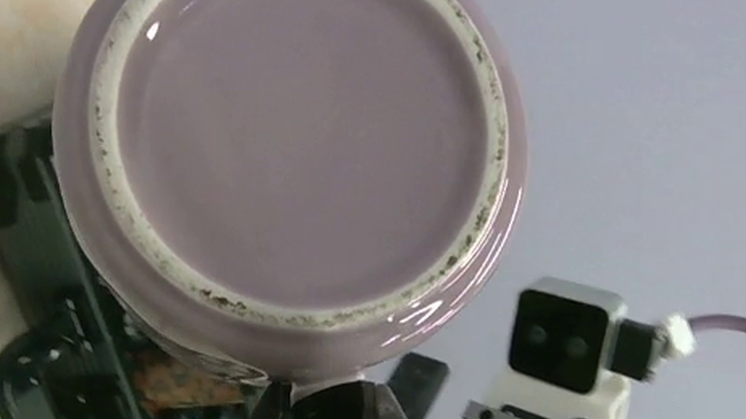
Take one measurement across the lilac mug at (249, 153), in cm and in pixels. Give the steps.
Actual span: about 7.8 cm
Edge pixels: (55, 153), (526, 153)
Span in the image = 526 - 55 = 471 px
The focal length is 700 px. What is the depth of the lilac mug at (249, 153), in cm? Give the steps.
Depth = focal length * actual span / span in the image = 700 * 7.8 / 471 = 11.6 cm
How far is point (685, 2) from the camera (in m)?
0.62
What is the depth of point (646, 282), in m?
0.69
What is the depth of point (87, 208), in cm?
10.8
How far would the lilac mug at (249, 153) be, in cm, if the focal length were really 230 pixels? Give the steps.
Depth = focal length * actual span / span in the image = 230 * 7.8 / 471 = 3.8 cm
